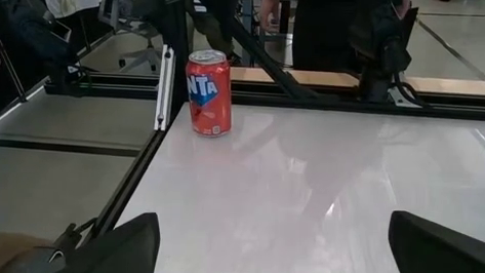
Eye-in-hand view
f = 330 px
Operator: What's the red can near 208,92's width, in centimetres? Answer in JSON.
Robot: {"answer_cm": 6.3}
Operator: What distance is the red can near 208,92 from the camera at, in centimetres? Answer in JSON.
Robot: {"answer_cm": 48.8}
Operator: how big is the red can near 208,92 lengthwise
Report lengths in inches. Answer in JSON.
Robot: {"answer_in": 5.1}
